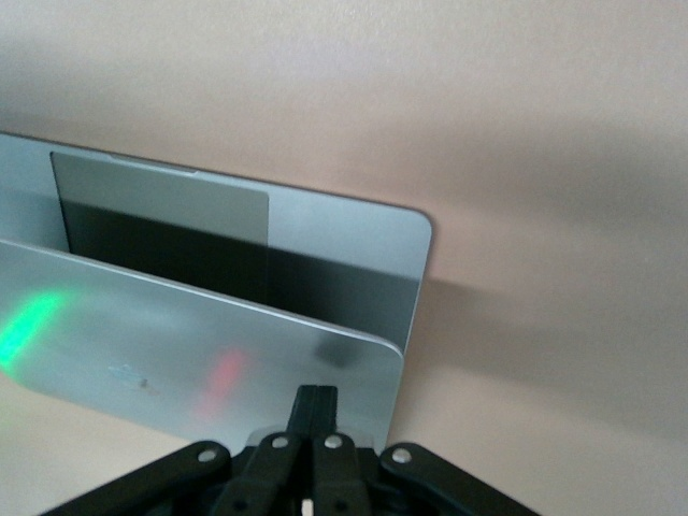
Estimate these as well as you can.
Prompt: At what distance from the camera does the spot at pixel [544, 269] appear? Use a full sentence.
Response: The distance from the camera to the spot at pixel [544, 269] comes out to 20.0 cm.

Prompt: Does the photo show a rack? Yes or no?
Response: no

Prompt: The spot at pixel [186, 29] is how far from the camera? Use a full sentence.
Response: The camera sees the spot at pixel [186, 29] at a depth of 19.4 cm.

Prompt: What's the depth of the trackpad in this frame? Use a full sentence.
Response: Along the camera's viewing axis, the trackpad is 23.4 cm out.

